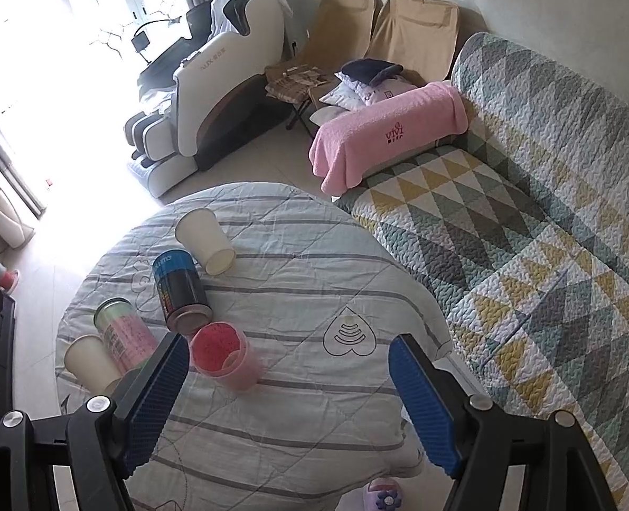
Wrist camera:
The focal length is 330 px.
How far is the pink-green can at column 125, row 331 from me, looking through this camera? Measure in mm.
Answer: That's 365 millimetres.
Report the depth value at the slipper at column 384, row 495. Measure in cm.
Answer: About 73.8 centimetres from the camera.
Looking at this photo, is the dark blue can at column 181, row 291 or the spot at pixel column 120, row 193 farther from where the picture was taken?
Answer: My answer is the spot at pixel column 120, row 193.
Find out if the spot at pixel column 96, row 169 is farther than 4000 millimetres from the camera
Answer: No.
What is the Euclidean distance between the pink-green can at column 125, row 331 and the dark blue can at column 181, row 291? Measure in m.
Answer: roughly 0.094 metres
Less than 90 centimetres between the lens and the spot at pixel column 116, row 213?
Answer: No.
